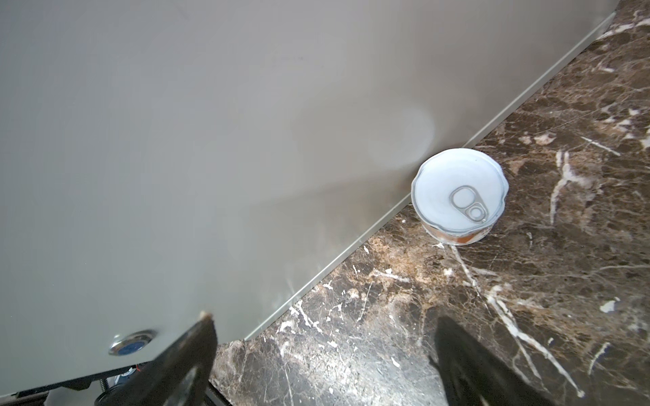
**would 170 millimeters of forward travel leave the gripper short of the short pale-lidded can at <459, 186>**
No.

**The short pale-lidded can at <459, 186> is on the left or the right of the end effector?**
Right.

